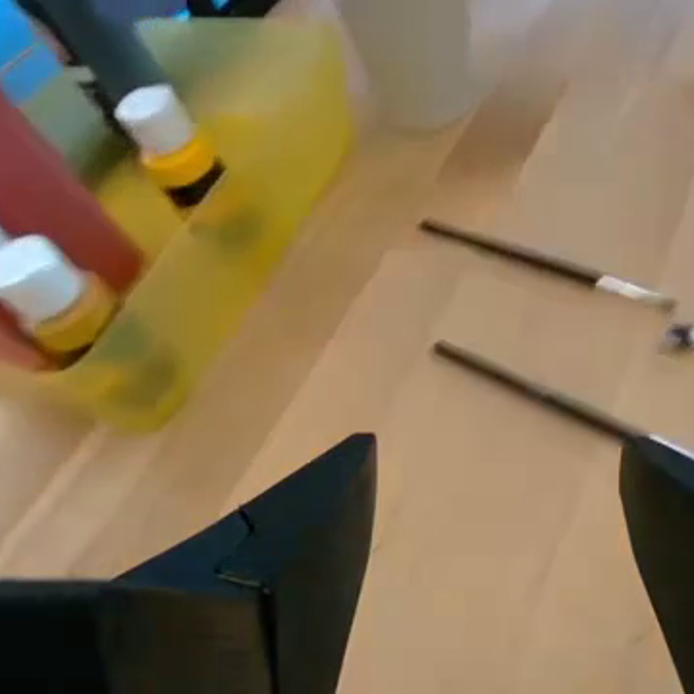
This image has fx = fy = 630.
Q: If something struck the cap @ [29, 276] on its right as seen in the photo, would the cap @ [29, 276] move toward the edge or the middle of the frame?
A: the edge
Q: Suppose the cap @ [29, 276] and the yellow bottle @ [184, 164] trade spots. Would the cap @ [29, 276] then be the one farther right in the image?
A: yes
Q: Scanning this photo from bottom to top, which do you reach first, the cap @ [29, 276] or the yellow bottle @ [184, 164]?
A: the cap
